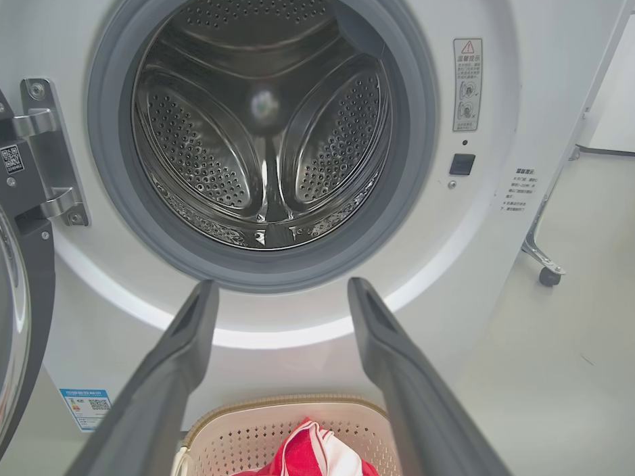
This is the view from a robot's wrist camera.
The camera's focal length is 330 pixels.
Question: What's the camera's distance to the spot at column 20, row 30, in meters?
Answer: Close to 0.230 m.

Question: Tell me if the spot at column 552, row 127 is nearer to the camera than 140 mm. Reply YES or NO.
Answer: NO.

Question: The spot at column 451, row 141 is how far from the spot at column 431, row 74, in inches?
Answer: I'd say 2.6 in.

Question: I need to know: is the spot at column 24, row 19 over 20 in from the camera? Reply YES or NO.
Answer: NO.

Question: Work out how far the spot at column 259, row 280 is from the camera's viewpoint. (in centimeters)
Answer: Close to 38.8 cm.

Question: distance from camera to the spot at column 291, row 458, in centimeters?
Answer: Close to 39.9 cm.

